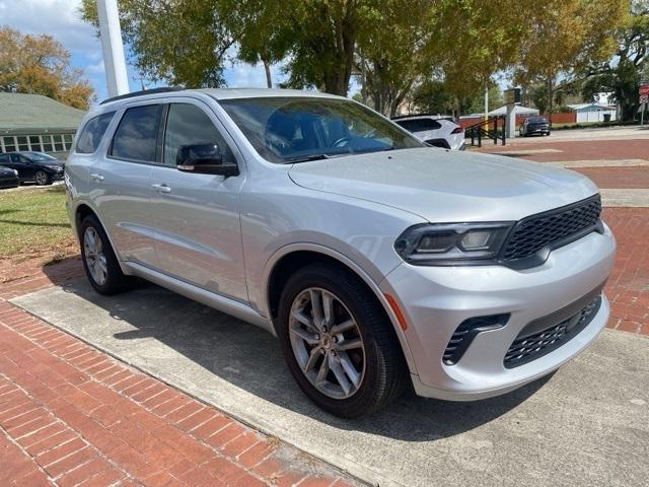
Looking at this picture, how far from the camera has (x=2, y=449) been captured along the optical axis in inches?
113

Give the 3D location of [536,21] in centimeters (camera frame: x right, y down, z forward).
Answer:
(644, -672, 1641)

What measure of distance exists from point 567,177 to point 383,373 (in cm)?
161

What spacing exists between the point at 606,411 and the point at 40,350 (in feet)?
12.8

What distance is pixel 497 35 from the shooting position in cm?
1491

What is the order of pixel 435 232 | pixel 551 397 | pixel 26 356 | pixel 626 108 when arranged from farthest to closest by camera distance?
1. pixel 626 108
2. pixel 26 356
3. pixel 551 397
4. pixel 435 232

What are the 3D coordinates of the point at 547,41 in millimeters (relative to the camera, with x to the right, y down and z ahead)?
(7011, -6372, 17047)

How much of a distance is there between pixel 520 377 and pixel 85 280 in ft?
16.4

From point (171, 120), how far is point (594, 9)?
2084 cm

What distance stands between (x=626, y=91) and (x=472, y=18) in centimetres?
5386

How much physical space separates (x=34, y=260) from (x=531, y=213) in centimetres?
662

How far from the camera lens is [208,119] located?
366 centimetres

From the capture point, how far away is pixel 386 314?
8.38 ft

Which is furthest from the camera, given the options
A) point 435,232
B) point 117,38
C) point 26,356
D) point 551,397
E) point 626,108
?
point 626,108

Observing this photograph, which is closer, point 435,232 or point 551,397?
point 435,232

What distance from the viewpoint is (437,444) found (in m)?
2.71

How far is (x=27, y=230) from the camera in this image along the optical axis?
9164 millimetres

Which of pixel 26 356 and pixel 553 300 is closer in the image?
pixel 553 300

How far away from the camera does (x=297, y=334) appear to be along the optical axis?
304 centimetres

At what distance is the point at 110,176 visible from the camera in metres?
4.64

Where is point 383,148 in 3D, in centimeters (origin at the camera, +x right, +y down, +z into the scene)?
(42, -67, 381)

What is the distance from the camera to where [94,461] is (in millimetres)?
2709

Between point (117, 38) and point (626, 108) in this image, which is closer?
point (117, 38)
